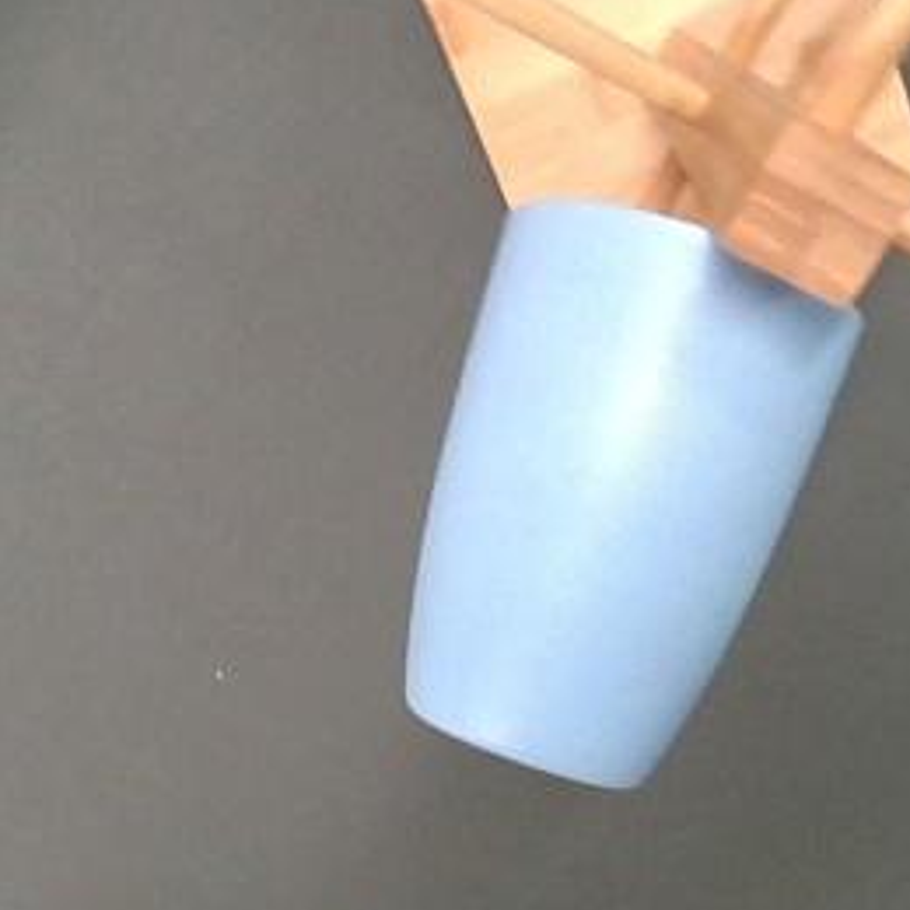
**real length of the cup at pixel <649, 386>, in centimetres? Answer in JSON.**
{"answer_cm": 10.7}

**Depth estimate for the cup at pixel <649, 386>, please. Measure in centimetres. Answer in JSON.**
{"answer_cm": 25.4}

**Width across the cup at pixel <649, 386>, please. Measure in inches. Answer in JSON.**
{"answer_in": 2.7}

